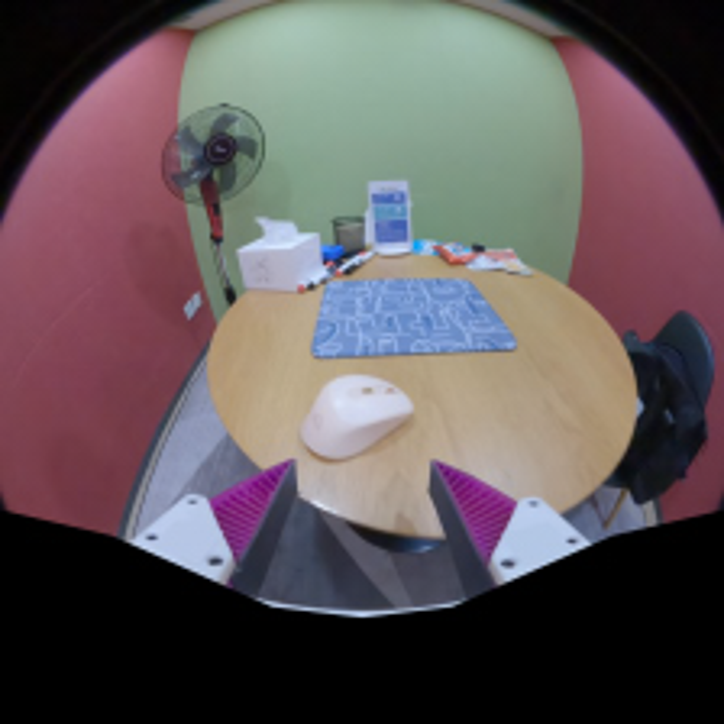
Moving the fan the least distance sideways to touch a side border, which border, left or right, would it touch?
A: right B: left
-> B
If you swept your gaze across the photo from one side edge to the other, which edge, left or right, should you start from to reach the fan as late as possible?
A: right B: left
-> A
